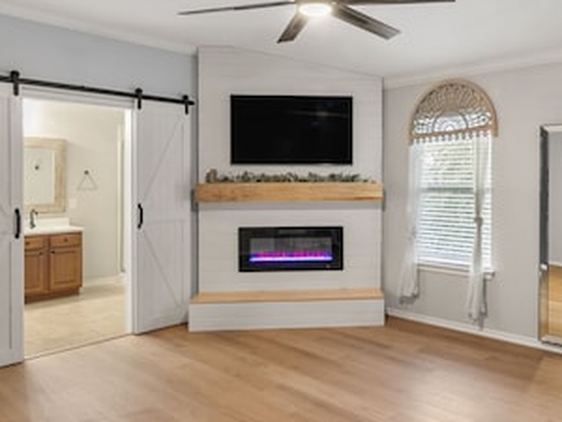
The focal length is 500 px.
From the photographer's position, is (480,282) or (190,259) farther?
(190,259)

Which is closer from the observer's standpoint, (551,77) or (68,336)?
(551,77)

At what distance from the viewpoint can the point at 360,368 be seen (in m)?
3.96

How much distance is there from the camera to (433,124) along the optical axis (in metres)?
4.98

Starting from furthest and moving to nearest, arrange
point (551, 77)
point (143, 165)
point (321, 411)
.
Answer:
point (143, 165) > point (551, 77) > point (321, 411)

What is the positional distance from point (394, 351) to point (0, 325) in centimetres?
315

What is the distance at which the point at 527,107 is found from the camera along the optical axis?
418 centimetres

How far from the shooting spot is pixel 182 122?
5.26 metres

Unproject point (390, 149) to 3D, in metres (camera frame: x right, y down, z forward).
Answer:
(1.25, -0.70, 5.40)

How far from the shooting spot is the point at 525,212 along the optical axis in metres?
4.25

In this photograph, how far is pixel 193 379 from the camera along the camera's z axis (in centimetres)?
393

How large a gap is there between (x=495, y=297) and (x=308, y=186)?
2.15 meters

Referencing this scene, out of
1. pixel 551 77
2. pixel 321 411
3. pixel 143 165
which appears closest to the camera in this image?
pixel 321 411

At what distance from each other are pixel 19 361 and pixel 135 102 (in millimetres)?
2355

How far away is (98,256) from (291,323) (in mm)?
3716

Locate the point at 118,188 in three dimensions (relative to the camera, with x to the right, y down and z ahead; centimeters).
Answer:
(-225, -36, 775)

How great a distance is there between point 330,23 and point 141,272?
9.63 feet

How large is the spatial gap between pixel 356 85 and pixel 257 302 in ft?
8.21

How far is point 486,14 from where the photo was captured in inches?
139

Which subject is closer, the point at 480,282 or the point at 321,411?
the point at 321,411

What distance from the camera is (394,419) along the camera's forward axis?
10.2 feet

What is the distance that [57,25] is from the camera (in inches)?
177

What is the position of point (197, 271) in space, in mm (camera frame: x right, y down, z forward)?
(-800, 601, 5460)
